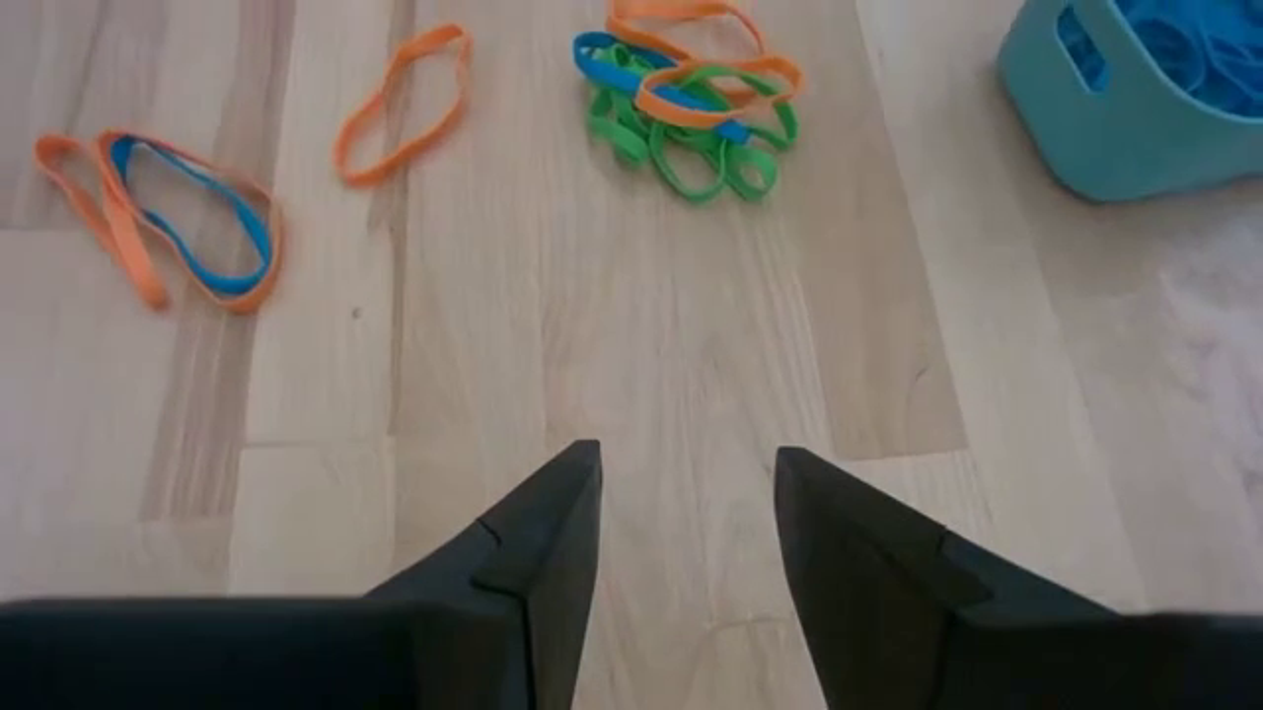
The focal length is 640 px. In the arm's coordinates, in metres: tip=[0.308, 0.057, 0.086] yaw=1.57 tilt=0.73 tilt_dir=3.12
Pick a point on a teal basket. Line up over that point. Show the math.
Teal basket: pixel (1133, 141)
Going straight down, the gripper lands at: (661, 529)
Gap right in the image ≈ 0.160 m
Gap up in the image ≈ 0.124 m
Image right, in the arm's axes = (cos(yaw), sin(yaw)) = (cos(1.57), sin(1.57)) = (0.001, 1.000)
Image up, in the arm's axes = (-sin(yaw), cos(yaw)) = (-1.000, 0.001)
Move = gap right × image right + gap up × image up = 0.160 × (0.001, 1.000) + 0.124 × (-1.000, 0.001) = (-0.124, 0.160) m
Target = tip + move = (0.308, 0.057) + (-0.124, 0.160) = (0.184, 0.217) m
Length of the move = √((-0.124)² + 0.160²) = 0.202 m
Already lined up (within 0.02 m)? 0.202 ≥ 0.02, so no
